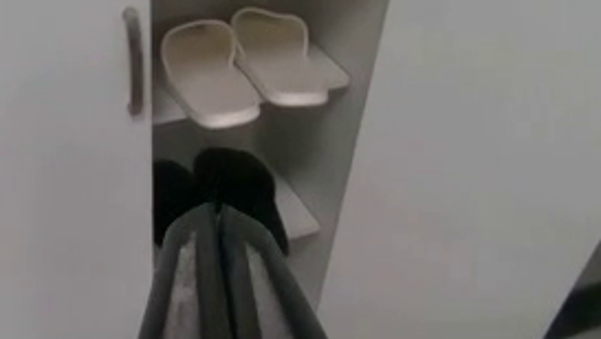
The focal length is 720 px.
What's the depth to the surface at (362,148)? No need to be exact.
33 in
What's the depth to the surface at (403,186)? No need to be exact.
34 in
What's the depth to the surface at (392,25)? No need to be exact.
30 in
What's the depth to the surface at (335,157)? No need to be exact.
37 in
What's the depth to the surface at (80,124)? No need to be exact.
24 in
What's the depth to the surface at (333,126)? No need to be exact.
36 in
